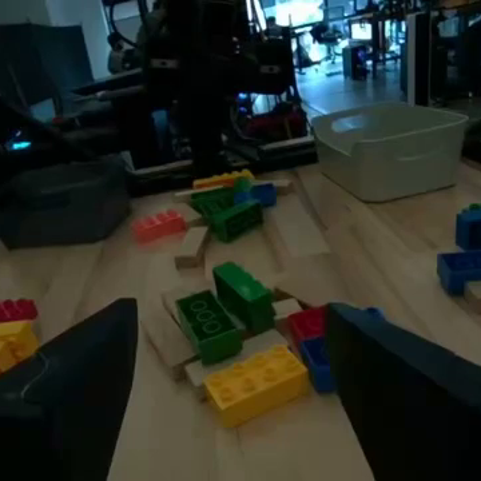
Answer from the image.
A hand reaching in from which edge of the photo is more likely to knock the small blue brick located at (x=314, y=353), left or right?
right
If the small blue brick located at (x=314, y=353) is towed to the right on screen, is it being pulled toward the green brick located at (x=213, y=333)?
no
